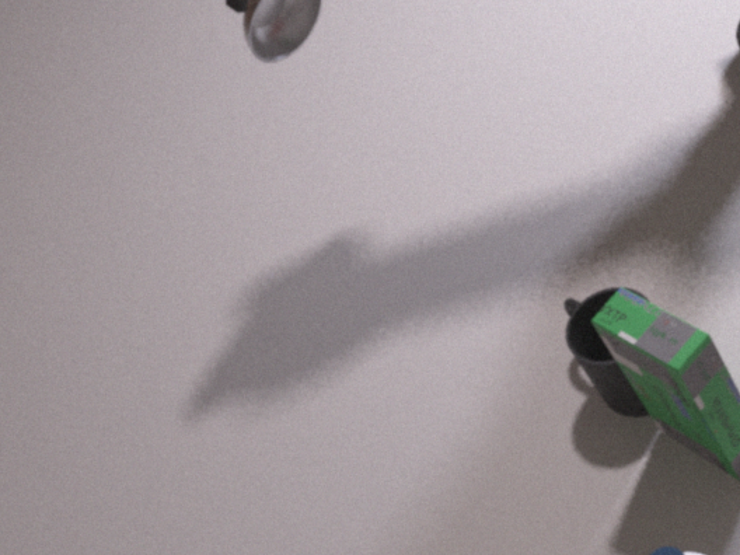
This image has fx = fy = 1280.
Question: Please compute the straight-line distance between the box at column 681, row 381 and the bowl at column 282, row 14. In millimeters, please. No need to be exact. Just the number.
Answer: 527

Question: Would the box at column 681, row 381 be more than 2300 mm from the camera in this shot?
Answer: no

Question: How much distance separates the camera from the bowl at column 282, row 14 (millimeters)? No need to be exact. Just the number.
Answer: 1209

